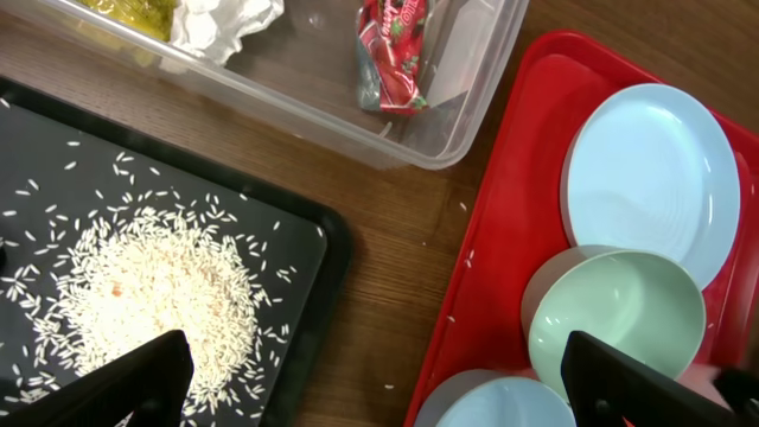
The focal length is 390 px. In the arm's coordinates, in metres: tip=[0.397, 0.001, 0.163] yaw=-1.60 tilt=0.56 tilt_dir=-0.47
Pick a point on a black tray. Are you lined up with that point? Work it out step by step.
Black tray: at (319, 248)
Where the gripper would land: (313, 274)
Error right in the image ≈ 0.004 m
Error up in the image ≈ 0.017 m
Image right, in the arm's axes = (cos(yaw), sin(yaw)) = (cos(-1.60), sin(-1.60)) = (-0.029, -1.000)
Image up, in the arm's axes = (-sin(yaw), cos(yaw)) = (1.000, -0.029)
Move = error right * image right + error up * image up = 0.004 * (-0.029, -1.000) + 0.017 * (1.000, -0.029) = (0.017, -0.004) m
Target = tip + move = (0.397, 0.001) + (0.017, -0.004) = (0.414, -0.003) m
Distance to move = sqrt(0.017^2 + (-0.004)^2) = 0.017 m
Lined up (within 0.02 m)? 0.017 < 0.02, so yes
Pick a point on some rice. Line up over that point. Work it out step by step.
Rice: at (153, 285)
Where the gripper would land: (313, 274)
Error right in the image ≈ -0.097 m
Error up in the image ≈ -0.005 m
Image right, in the arm's axes = (cos(yaw), sin(yaw)) = (cos(-1.60), sin(-1.60)) = (-0.029, -1.000)
Image up, in the arm's axes = (-sin(yaw), cos(yaw)) = (1.000, -0.029)
Move = error right * image right + error up * image up = -0.097 * (-0.029, -1.000) + (-0.005) * (1.000, -0.029) = (-0.002, 0.097) m
Target = tip + move = (0.397, 0.001) + (-0.002, 0.097) = (0.395, 0.098) m
Distance to move = sqrt((-0.002)^2 + 0.097^2) = 0.097 m
Lined up to begin with (within 0.02 m)? 0.097 >= 0.02, so no
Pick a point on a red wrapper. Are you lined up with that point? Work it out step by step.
Red wrapper: at (391, 48)
Where the gripper would land: (313, 274)
Error right in the image ≈ 0.043 m
Error up in the image ≈ 0.146 m
Image right, in the arm's axes = (cos(yaw), sin(yaw)) = (cos(-1.60), sin(-1.60)) = (-0.029, -1.000)
Image up, in the arm's axes = (-sin(yaw), cos(yaw)) = (1.000, -0.029)
Move = error right * image right + error up * image up = 0.043 * (-0.029, -1.000) + 0.146 * (1.000, -0.029) = (0.145, -0.047) m
Target = tip + move = (0.397, 0.001) + (0.145, -0.047) = (0.542, -0.046) m
Distance to move = sqrt(0.145^2 + (-0.047)^2) = 0.152 m
Lined up (within 0.02 m)? 0.152 >= 0.02, so no
